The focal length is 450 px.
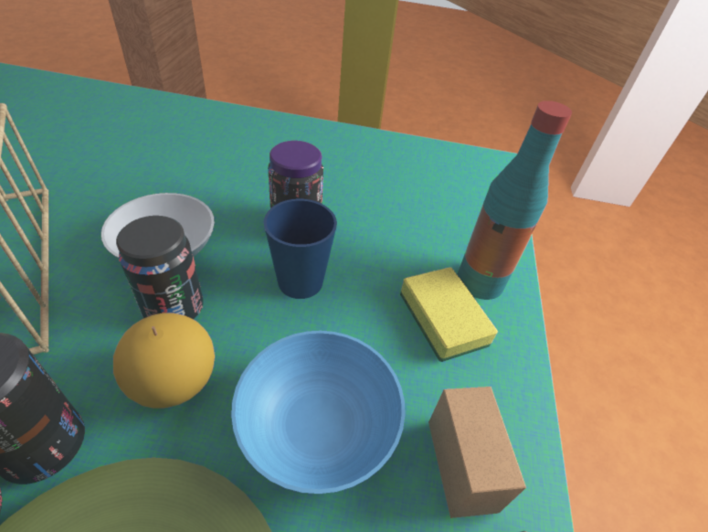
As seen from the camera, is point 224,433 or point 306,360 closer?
point 224,433

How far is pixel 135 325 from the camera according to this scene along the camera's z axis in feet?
1.284

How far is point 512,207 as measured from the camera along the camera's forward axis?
0.445 m

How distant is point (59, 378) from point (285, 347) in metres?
0.216

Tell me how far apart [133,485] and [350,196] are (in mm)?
446

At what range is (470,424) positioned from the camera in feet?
1.186

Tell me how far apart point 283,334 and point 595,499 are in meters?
1.161

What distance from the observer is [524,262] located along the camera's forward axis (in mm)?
595

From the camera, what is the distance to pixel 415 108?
2.682 metres

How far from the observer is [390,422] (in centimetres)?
39.3

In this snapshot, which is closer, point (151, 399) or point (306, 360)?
point (151, 399)

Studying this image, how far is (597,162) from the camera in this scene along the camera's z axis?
2.031 metres

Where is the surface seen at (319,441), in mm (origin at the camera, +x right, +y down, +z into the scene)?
(-31, 158, 402)

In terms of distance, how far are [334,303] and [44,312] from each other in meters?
0.305

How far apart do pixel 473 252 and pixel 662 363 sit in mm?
1421

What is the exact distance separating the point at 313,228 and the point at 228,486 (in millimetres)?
273

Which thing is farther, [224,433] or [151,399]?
[224,433]

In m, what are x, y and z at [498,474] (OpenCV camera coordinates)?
(0.108, 0.156, 0.336)

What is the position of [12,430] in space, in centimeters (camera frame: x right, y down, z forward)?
(-23.5, 11.3, 30.9)

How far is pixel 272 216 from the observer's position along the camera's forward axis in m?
0.482

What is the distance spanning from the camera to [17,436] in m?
0.315
